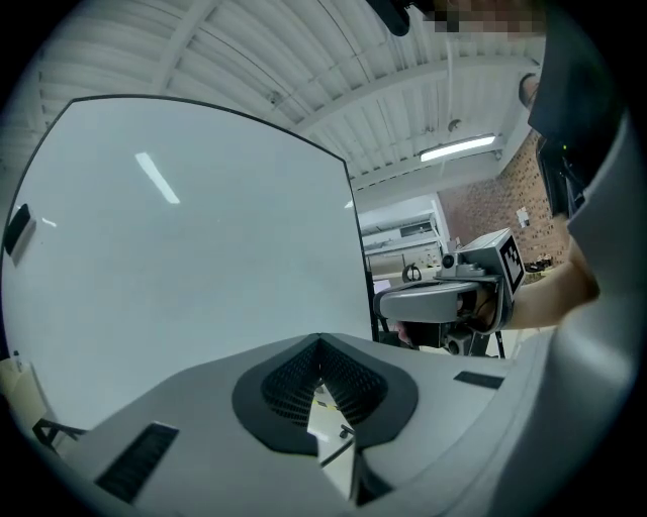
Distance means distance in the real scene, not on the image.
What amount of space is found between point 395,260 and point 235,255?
12.931 feet

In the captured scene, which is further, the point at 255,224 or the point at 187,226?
the point at 255,224

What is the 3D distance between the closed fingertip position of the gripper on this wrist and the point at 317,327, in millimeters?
348

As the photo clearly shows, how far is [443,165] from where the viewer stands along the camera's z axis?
2107 millimetres

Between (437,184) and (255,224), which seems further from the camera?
(437,184)

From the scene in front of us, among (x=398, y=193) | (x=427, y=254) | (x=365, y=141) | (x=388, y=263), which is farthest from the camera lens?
(x=388, y=263)

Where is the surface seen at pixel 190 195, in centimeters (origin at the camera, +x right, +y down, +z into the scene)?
(-28.6, -12.7, 27.2)

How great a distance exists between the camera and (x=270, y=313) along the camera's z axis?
13.42 inches

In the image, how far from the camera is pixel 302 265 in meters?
0.431

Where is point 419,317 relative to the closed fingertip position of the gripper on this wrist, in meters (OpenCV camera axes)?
(0.090, 0.011, 0.016)

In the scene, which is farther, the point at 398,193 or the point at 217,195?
the point at 398,193

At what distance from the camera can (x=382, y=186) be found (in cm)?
291.5

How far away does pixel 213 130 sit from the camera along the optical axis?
0.320m

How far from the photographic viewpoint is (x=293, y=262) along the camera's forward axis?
41.3 centimetres

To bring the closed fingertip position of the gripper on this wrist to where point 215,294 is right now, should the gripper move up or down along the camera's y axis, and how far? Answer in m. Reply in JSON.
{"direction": "down", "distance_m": 0.035}

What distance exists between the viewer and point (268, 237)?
38.1cm

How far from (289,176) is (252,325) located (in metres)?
0.449

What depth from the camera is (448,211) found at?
5.221m

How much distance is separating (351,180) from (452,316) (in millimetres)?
3117

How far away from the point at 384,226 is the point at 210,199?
8.778 ft

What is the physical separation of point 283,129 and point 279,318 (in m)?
0.662

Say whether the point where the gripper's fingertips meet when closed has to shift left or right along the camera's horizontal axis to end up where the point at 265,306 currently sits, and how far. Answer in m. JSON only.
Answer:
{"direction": "left", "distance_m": 0.132}

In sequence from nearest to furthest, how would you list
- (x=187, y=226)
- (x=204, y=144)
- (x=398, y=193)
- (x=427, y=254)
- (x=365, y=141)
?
(x=187, y=226), (x=204, y=144), (x=365, y=141), (x=427, y=254), (x=398, y=193)

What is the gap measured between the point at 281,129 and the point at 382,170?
2.594 m

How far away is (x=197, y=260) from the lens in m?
0.265

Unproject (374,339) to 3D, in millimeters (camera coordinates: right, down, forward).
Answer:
(239, 374, 573)

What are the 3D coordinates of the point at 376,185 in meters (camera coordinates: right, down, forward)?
(1.243, -1.422, 2.984)
